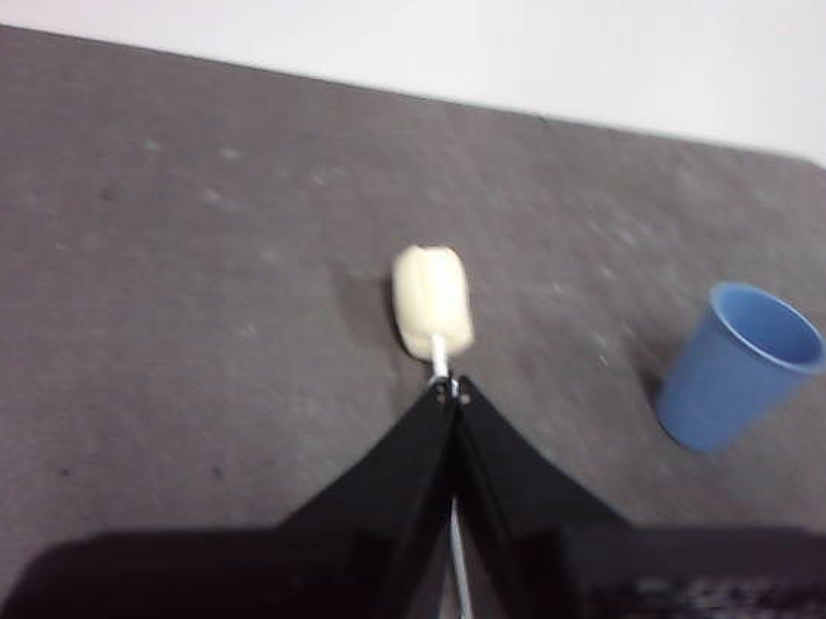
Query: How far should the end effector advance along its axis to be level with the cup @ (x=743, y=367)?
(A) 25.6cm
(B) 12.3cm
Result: A
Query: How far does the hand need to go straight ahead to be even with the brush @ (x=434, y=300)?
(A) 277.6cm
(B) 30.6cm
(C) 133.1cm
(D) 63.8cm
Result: B
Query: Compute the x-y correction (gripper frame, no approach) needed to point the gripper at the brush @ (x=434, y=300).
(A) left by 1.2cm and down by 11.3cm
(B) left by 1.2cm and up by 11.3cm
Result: A
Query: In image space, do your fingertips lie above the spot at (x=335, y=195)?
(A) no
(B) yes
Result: A
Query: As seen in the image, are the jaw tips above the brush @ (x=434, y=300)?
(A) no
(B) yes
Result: A
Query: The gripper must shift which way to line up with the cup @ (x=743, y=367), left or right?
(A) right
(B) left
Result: A
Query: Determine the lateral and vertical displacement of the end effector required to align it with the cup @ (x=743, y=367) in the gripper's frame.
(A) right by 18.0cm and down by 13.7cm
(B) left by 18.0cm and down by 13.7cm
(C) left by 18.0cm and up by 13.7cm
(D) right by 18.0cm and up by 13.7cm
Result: A
